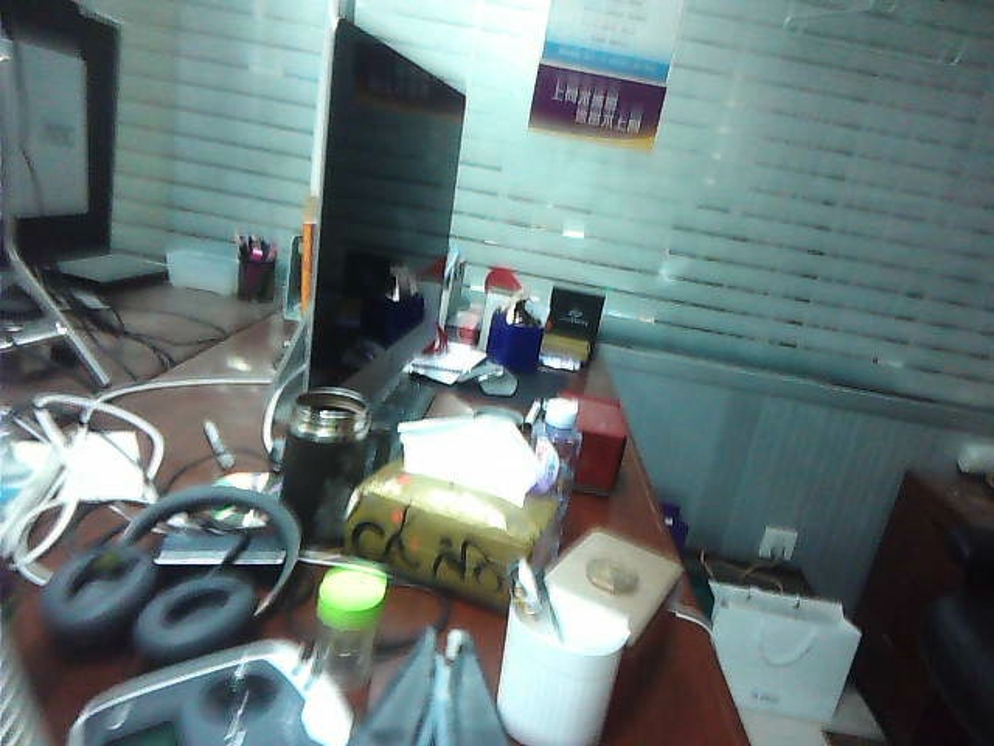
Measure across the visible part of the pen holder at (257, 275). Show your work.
True span ≈ 9.1 cm
Edges: (255, 300), (257, 261)
Apparent span = sqrt((257 - 255)^2 + (300 - 261)^2) = 39 px
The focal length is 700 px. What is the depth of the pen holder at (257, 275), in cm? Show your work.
Depth = focal length * true span / apparent span = 700 * 9.1 / 39 = 163.3 cm
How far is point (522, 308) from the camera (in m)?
1.578
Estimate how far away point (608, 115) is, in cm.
167.0
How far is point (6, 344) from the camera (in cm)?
100.0
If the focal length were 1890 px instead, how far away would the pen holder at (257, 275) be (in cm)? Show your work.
Depth = focal length * true span / apparent span = 1890 * 9.1 / 39 = 441.0 cm
